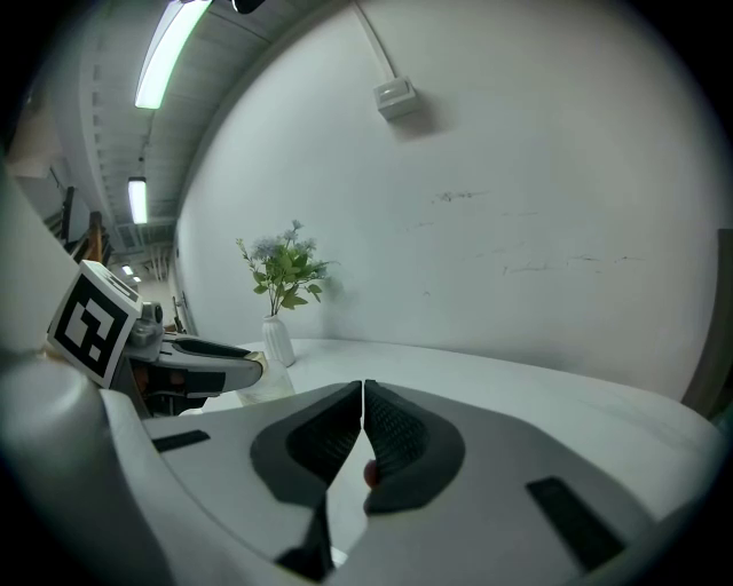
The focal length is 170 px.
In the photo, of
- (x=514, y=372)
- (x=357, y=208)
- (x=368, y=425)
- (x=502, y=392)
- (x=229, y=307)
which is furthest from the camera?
(x=229, y=307)

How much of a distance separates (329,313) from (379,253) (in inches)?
8.87

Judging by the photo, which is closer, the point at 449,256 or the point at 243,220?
the point at 449,256

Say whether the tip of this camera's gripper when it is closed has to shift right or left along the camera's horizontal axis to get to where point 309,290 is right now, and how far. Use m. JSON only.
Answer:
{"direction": "left", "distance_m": 0.131}

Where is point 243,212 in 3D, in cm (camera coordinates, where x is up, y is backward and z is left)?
(35.7, -62.0, 53.7)

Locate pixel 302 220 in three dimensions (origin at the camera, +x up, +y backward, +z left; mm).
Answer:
(213, -461, 184)

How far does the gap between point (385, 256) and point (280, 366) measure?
0.290m

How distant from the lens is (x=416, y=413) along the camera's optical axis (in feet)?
0.228

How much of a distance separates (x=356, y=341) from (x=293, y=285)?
0.215m

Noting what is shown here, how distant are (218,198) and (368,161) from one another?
1011mm

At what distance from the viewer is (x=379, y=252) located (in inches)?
14.78

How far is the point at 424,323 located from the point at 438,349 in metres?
0.067

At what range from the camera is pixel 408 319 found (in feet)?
1.230

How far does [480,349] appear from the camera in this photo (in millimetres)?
309

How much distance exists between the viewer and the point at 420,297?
1.154 feet

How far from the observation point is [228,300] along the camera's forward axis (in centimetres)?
88.6

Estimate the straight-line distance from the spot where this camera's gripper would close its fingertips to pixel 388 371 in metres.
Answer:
0.222

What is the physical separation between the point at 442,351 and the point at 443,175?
35.3 cm

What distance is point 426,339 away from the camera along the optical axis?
0.362 meters

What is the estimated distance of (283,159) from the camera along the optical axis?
0.452m

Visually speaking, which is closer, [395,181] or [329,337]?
[395,181]

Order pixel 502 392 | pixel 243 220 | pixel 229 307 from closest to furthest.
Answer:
pixel 502 392 < pixel 243 220 < pixel 229 307

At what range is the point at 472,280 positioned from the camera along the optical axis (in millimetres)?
297

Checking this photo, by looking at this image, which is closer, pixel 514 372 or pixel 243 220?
pixel 514 372

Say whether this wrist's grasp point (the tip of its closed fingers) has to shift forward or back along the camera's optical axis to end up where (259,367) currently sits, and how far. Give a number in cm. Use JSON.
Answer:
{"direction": "forward", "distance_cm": 4.4}

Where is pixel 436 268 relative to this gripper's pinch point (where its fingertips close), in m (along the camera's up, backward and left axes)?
(0.104, -0.218, -0.145)

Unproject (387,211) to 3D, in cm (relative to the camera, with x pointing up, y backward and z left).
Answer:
(17.6, -34.6, -4.5)
